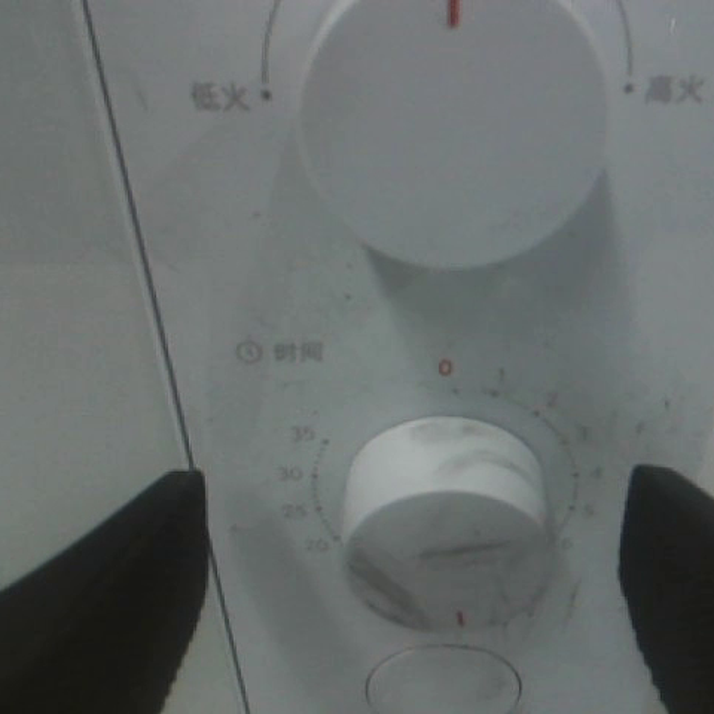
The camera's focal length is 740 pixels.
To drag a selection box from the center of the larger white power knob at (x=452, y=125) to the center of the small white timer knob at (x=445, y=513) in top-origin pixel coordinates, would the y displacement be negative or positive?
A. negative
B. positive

B

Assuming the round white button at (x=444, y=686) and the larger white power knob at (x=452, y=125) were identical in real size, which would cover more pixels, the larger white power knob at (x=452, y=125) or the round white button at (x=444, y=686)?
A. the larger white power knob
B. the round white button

A

